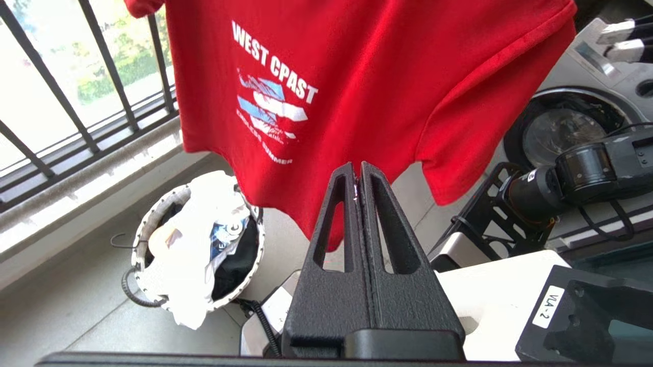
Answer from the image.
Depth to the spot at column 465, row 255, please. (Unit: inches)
I'd say 19.3in.

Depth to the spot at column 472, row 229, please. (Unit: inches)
I'd say 20.1in.

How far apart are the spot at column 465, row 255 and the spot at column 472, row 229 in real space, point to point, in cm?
About 4.6cm.

